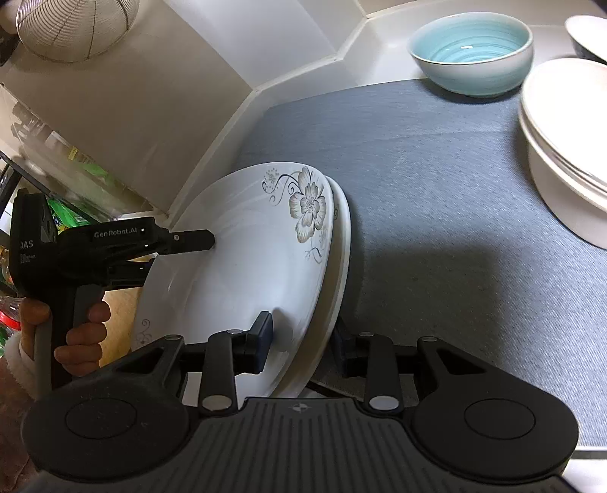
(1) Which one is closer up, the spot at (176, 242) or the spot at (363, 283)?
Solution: spot at (363, 283)
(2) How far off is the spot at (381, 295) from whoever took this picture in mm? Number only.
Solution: 165
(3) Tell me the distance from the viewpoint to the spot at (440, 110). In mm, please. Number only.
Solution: 202
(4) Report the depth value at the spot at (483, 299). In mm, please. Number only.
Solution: 127
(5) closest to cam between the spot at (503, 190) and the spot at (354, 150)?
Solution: spot at (503, 190)
